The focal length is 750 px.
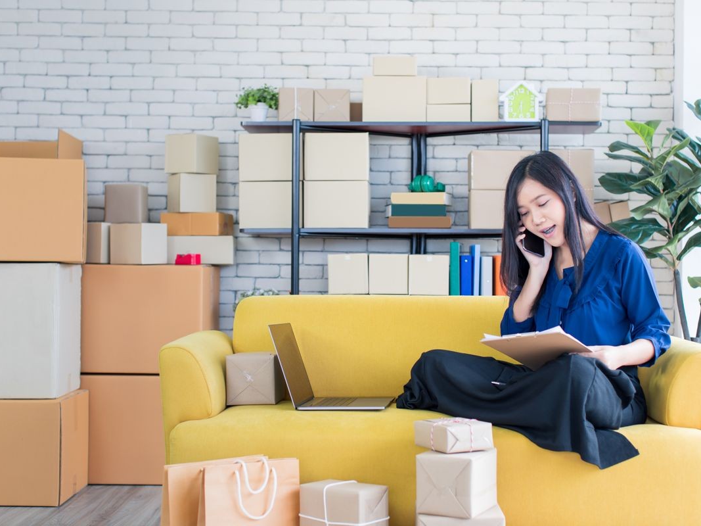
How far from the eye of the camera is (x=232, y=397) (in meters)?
2.59

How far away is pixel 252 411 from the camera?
2.48 m

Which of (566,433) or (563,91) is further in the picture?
(563,91)

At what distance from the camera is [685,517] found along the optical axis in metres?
2.08

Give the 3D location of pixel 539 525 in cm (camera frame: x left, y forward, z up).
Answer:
(-54, 211, -74)

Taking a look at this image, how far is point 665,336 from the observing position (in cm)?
221

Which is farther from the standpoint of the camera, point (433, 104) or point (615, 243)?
point (433, 104)

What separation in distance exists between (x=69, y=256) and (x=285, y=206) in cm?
110

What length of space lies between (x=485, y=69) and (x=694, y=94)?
3.54 ft

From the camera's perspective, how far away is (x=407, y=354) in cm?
278

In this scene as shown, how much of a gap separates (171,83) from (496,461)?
9.61ft

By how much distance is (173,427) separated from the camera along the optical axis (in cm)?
240

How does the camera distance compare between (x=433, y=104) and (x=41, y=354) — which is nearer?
(x=41, y=354)

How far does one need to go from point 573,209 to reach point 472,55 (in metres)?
2.00

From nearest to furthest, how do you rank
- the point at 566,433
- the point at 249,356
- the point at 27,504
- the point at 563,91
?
the point at 566,433, the point at 249,356, the point at 27,504, the point at 563,91

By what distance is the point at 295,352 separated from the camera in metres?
2.68

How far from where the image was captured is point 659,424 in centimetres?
224

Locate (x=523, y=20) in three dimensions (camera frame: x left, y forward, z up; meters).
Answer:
(-0.95, 4.09, 1.33)

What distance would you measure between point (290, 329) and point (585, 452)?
1146 mm

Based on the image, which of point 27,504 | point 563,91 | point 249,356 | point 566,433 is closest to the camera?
point 566,433

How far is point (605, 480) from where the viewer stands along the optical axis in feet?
6.78

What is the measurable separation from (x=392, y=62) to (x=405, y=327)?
5.11 ft

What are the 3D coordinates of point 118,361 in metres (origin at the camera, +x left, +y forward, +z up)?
(1.09, 3.51, -0.46)
